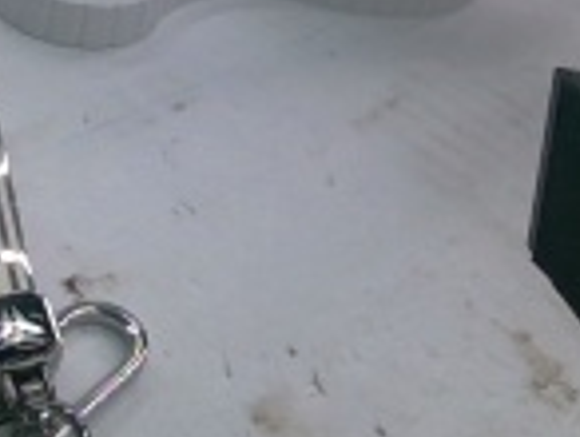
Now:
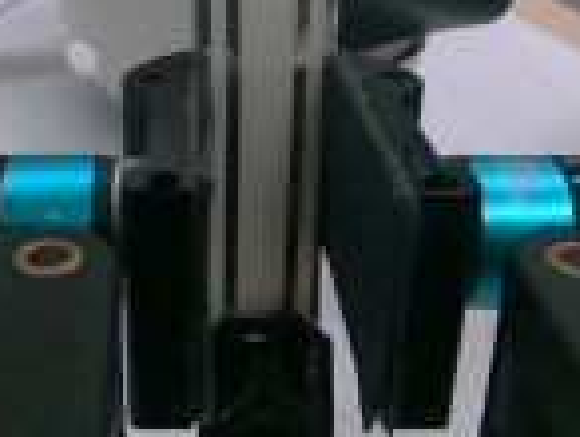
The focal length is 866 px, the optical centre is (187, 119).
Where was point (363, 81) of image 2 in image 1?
on the gripper
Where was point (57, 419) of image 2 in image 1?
on the gripper
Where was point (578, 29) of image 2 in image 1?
out of view
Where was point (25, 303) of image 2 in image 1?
on the gripper
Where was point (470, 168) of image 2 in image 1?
on the gripper
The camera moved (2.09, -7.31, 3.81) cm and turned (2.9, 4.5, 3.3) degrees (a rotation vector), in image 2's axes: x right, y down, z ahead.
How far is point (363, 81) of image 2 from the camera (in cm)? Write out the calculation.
Same point in image 1: it moves with the camera, so can't triangulate
Depth by eye: about 9.3 cm
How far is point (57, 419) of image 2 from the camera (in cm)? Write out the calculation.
Same point in image 1: it moves with the camera, so can't triangulate
Depth by eye: about 5.5 cm
